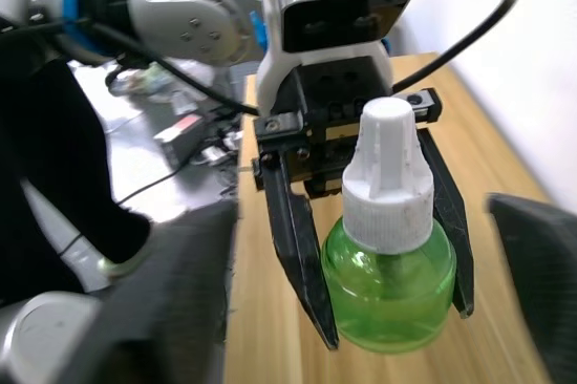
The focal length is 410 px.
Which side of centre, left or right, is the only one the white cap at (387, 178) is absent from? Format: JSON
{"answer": "left"}
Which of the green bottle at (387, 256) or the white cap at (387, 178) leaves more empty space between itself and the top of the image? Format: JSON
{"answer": "the green bottle"}
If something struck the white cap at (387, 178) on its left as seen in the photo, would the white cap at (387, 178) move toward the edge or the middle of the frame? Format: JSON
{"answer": "the edge"}
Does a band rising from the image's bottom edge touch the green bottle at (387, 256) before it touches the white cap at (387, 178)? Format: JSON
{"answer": "yes"}
